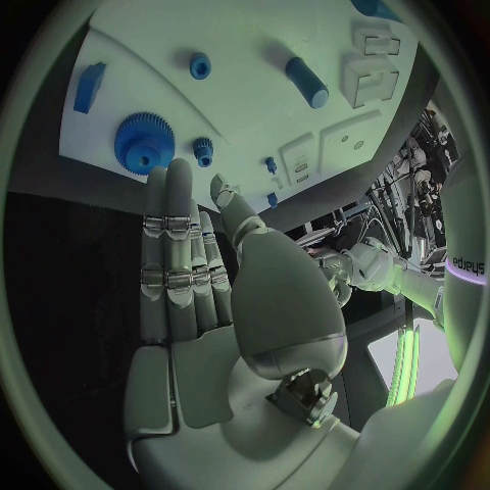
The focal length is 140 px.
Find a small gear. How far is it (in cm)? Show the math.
Pixel: (203, 149)
Edges: (203, 138), (203, 166)
Apparent span = 166 - 138 = 28 px
Real span ≈ 2.6 cm
Distance = focal length · real span / apparent span = 140 · 2.6 / 28 = 13.0 cm
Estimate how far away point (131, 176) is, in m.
0.13
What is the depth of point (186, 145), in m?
0.13
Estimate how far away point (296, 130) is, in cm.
14.7
